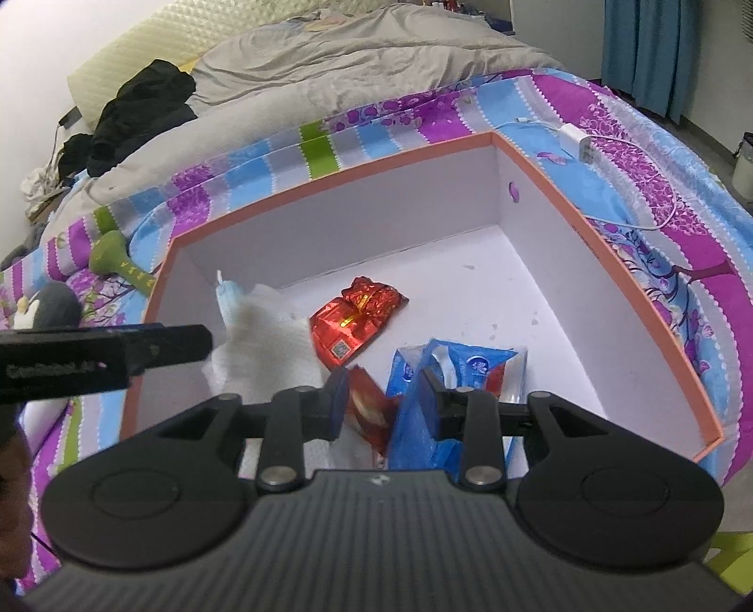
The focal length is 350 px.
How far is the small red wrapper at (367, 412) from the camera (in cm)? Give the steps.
Actual size ≈ 2.7 cm
Edge pixels: (355, 423), (387, 396)
Apparent size = √((387 - 355)² + (423 - 396)²) = 42 px
Depth = focal length × actual size / apparent size = 350 × 2.7 / 42 = 22.5 cm
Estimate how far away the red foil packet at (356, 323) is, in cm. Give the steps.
Actual size ≈ 5.4 cm
Edge pixels: (334, 298), (372, 340)
Apparent size = √((372 - 334)² + (340 - 298)²) = 57 px
Depth = focal length × actual size / apparent size = 350 × 5.4 / 57 = 33.2 cm
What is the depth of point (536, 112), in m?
0.484
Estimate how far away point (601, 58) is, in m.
1.452
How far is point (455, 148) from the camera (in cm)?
29.6
